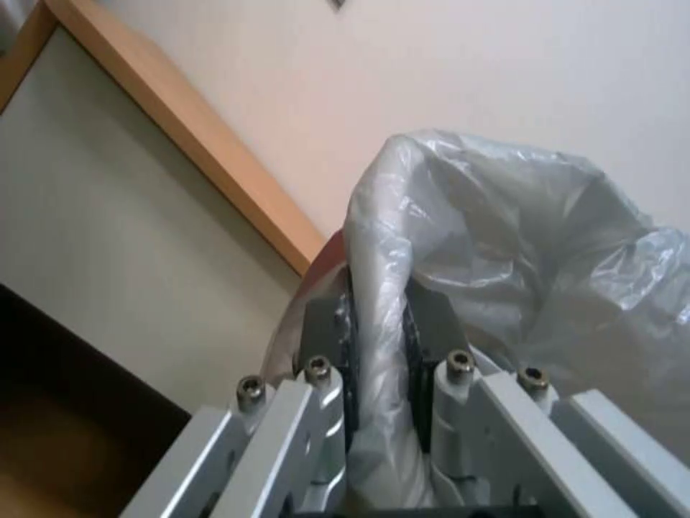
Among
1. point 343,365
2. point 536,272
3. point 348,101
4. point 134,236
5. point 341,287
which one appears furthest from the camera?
point 348,101

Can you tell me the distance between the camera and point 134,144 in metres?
0.273

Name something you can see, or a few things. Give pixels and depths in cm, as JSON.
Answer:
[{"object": "garbage bag", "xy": [518, 238], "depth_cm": 17.3}]

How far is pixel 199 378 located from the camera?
34.1cm

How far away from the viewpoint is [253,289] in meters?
0.335

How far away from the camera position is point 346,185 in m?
0.662

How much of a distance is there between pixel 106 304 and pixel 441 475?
12.00 inches

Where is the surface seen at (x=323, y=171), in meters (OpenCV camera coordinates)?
(-0.039, -0.127, 0.643)

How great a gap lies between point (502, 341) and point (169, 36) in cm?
56.8

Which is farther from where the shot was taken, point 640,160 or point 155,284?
point 640,160

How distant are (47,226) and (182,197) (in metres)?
0.100

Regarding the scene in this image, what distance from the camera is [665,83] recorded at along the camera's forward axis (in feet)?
2.059

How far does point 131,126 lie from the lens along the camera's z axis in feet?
0.884

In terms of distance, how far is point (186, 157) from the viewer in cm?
28.7

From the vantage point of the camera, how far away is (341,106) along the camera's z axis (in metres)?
0.621

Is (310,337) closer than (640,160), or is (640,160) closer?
(310,337)

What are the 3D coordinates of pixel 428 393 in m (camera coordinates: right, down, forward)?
(0.025, 0.029, 0.103)

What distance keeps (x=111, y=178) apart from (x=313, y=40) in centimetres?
40.3
